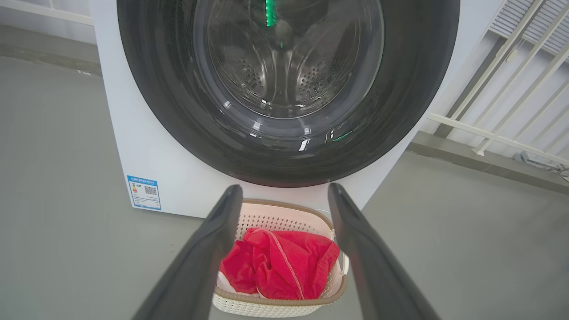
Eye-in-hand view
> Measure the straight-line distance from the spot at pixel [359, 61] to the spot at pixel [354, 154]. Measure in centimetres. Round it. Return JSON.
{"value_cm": 18}
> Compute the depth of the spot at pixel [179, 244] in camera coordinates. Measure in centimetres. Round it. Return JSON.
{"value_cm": 53}
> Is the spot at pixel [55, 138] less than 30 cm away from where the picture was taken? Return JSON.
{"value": false}
